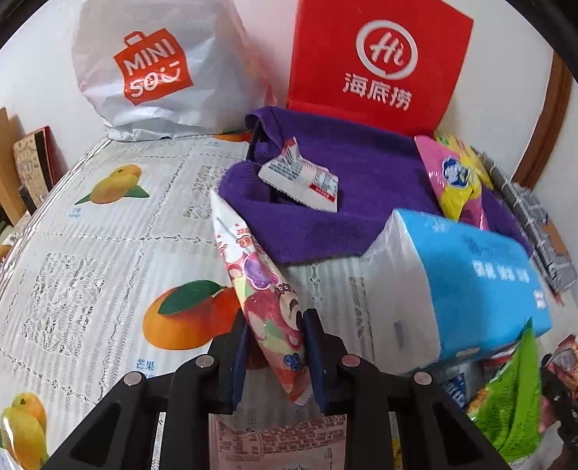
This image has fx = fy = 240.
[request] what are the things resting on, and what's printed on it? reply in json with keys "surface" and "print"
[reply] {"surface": "a table with a light striped cloth", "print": "orange and yellow fruit with green leaves"}
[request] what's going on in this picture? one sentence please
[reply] a dark two-fingered gripper is at a slim white packet with a red pattern, over a cluttered table with purple fabric, colourful wrappers and bags.
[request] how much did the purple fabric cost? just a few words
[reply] can't tell from the photo
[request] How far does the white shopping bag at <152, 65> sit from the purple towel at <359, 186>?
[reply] Roughly 27.1 cm.
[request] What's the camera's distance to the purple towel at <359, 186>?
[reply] It's 23.4 cm away.
